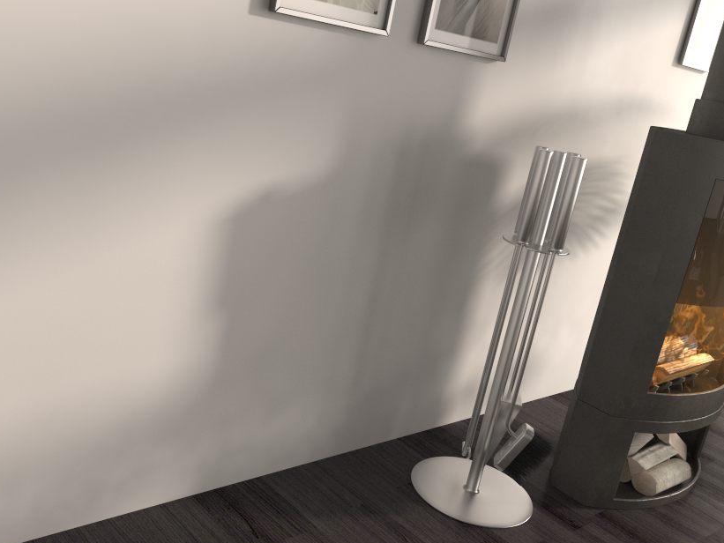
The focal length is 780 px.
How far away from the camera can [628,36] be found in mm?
2978

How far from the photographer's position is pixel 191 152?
1853 millimetres

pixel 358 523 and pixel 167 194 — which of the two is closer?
pixel 167 194

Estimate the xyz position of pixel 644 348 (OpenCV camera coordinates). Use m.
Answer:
(0.88, 0.24, 2.49)

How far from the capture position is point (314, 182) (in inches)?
84.7

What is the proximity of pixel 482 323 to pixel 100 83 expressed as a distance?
1.76m

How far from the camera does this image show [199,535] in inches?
81.4

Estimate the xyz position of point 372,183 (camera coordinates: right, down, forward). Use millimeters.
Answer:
(31, -260, 2307)

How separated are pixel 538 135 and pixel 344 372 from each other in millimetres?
1095

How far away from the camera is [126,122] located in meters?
1.71

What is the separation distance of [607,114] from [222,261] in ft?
5.80

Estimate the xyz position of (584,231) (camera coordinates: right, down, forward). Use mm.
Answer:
(908, -165, 3236)

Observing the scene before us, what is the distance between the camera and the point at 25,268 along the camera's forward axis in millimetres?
1667

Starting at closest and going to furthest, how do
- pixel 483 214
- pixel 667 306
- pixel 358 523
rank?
1. pixel 358 523
2. pixel 667 306
3. pixel 483 214

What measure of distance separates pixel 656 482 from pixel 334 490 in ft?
3.75

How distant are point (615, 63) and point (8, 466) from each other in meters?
2.47

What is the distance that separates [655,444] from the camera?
2.92 metres

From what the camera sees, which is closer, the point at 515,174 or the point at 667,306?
the point at 667,306

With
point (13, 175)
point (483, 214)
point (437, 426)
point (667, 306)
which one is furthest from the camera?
point (437, 426)

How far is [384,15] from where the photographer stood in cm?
210

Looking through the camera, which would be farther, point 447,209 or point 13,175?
point 447,209

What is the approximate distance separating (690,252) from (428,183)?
817 mm

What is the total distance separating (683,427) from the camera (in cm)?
265
